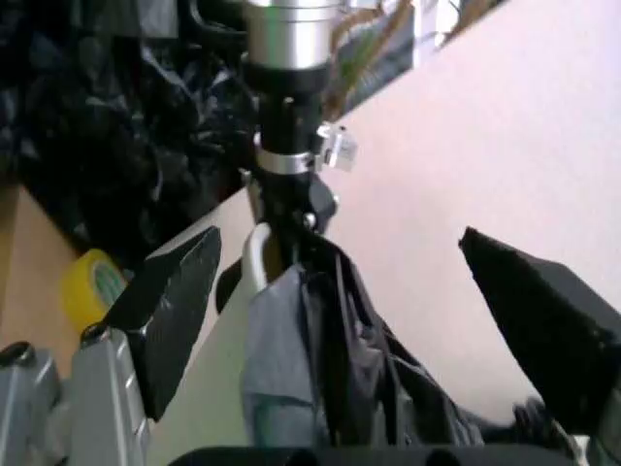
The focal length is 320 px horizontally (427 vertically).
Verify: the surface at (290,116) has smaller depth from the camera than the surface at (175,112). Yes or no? yes
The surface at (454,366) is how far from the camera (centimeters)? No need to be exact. 49 centimetres or so.
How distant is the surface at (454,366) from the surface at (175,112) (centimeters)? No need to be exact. Best guess: 63 centimetres.
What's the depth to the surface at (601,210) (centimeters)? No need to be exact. That's 53 centimetres.
